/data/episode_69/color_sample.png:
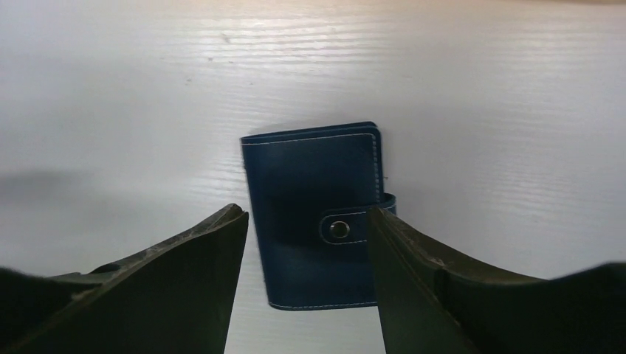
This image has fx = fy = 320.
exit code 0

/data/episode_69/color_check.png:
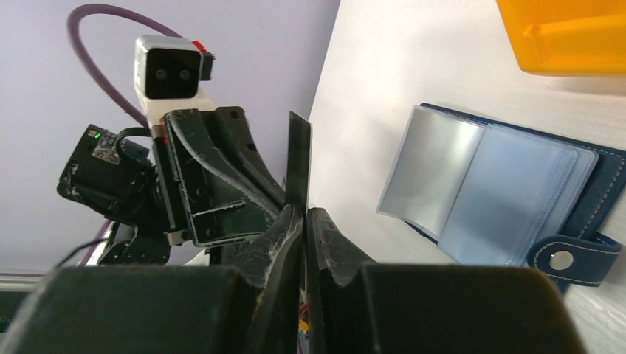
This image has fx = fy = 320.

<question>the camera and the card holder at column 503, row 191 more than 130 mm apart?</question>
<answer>yes</answer>
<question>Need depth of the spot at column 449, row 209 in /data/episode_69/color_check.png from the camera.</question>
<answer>Around 248 mm.</answer>
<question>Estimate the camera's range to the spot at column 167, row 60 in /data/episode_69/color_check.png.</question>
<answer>The depth is 228 mm.</answer>
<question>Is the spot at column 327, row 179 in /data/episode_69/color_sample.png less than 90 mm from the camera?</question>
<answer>no</answer>
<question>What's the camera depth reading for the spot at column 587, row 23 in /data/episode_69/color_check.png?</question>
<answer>About 138 mm from the camera.</answer>
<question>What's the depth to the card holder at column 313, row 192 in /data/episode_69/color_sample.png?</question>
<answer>175 mm from the camera.</answer>
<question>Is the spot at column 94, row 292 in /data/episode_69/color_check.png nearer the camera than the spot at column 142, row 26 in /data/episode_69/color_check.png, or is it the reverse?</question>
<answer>It's the spot at column 94, row 292 in /data/episode_69/color_check.png.</answer>
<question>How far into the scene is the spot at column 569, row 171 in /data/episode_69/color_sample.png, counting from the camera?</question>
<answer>I'd say 176 mm.</answer>
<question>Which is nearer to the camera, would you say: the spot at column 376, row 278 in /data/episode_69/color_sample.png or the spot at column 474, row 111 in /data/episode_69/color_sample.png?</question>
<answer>That would be the spot at column 376, row 278 in /data/episode_69/color_sample.png.</answer>
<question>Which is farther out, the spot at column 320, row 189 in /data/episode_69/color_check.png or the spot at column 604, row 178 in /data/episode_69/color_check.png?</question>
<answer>The spot at column 320, row 189 in /data/episode_69/color_check.png.</answer>
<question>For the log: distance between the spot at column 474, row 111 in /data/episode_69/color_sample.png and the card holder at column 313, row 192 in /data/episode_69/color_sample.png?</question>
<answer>Somewhere around 98 mm.</answer>
